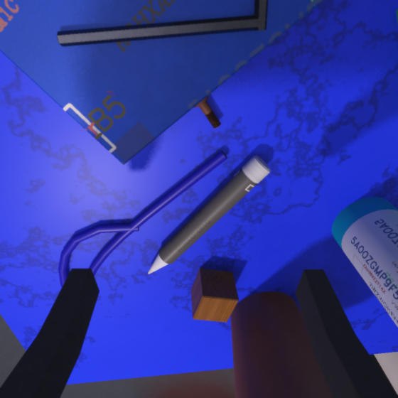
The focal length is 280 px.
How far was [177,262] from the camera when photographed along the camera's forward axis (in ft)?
0.711

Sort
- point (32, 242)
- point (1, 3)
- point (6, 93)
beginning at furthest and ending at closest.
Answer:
point (32, 242)
point (6, 93)
point (1, 3)

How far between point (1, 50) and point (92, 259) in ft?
0.489

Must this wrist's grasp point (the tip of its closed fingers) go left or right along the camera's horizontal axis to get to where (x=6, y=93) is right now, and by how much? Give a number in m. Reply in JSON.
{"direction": "left", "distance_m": 0.096}

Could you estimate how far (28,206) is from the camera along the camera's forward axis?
0.587ft

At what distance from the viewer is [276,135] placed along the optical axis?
16.6 cm

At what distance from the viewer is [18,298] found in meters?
0.225

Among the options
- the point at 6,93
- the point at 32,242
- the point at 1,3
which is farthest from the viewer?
the point at 32,242

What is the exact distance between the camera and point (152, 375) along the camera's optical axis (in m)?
0.311

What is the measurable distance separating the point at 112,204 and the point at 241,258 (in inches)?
4.16

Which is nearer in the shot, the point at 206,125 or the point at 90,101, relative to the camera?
the point at 90,101

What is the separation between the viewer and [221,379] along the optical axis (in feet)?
6.779

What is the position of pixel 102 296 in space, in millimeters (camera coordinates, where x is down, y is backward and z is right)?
(80, -232, -79)

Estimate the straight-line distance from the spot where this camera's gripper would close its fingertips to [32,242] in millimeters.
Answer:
132

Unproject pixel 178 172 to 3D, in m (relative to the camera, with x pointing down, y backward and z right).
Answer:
(-0.016, -0.174, -0.013)

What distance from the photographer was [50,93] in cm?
10.2

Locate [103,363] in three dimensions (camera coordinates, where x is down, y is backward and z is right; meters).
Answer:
(0.169, -0.289, -0.098)

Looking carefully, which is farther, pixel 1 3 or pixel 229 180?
pixel 229 180

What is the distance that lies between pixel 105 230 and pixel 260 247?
0.372ft

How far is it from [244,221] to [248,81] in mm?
94

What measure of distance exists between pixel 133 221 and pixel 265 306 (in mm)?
131

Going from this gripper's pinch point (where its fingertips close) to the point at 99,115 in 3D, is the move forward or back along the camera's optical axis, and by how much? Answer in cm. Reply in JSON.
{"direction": "back", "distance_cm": 2.4}

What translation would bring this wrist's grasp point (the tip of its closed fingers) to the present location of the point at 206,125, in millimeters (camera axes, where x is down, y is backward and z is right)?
(-80, -27, 5)

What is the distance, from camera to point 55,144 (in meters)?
0.158

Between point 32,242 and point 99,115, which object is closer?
point 99,115

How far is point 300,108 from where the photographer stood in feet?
0.518

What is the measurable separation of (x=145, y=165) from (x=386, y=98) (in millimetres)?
144
